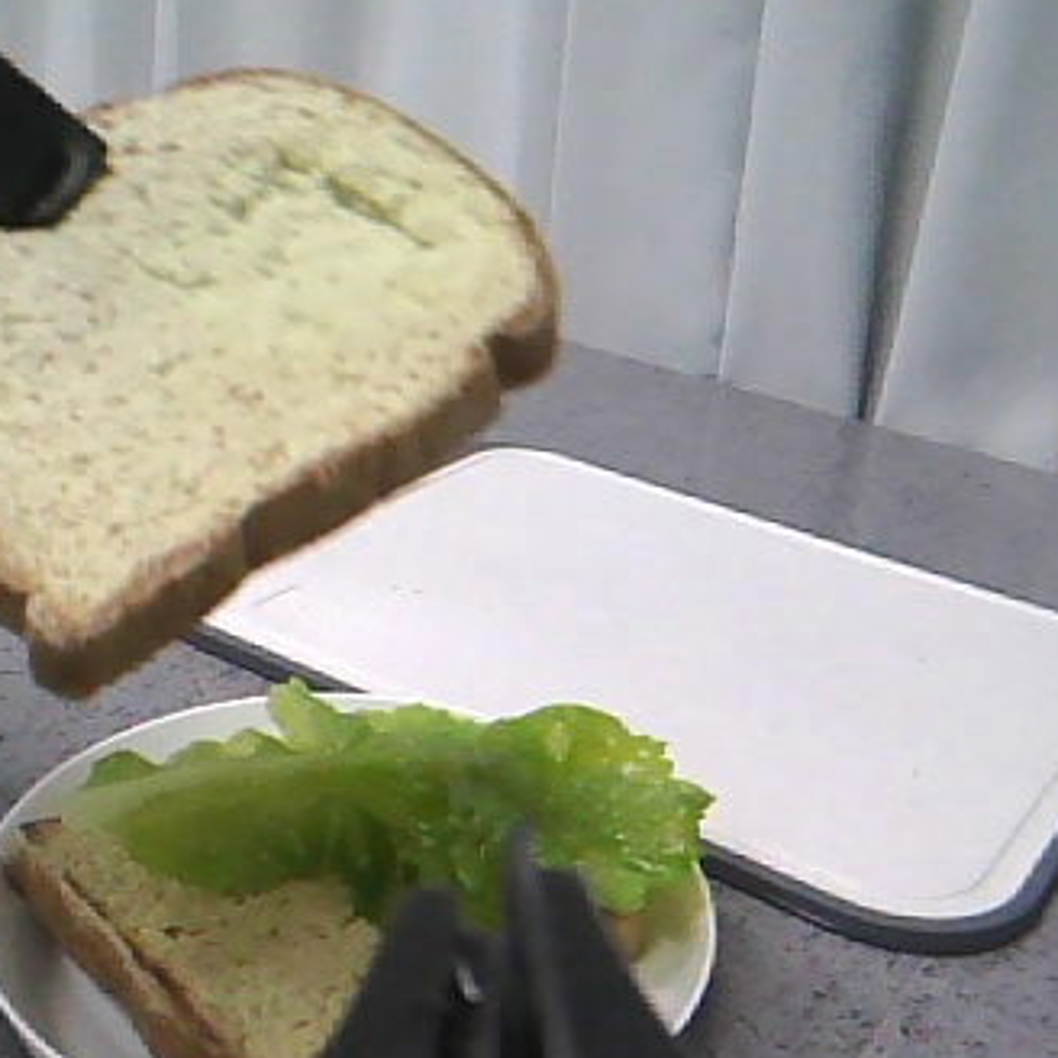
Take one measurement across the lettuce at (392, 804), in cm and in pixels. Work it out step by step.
True size ≈ 15.7 cm
Endpoints: (87, 779), (698, 830)
Apparent size = √((698 - 87)² + (830 - 779)²) = 613 px
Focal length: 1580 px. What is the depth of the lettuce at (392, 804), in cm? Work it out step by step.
Depth = focal length × true size / apparent size = 1580 × 15.7 / 613 = 40.5 cm
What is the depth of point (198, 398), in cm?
28.6
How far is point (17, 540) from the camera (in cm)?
26.1
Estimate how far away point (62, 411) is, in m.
0.281
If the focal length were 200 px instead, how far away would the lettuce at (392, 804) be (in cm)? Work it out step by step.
Depth = focal length × true size / apparent size = 200 × 15.7 / 613 = 5.1 cm
